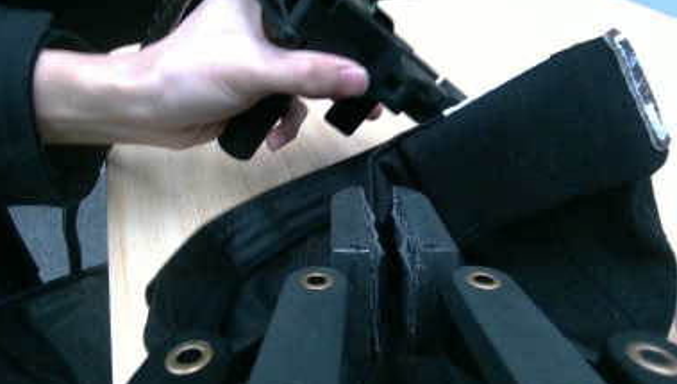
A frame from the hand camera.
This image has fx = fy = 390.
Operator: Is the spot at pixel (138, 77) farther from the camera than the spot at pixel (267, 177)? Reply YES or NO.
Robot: NO
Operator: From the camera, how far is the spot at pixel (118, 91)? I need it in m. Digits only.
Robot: 0.184
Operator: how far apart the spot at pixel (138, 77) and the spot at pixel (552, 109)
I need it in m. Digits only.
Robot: 0.173
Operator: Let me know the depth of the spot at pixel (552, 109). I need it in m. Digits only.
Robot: 0.108
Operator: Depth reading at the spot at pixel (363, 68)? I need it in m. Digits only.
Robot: 0.166
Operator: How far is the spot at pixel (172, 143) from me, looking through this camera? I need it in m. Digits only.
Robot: 0.210
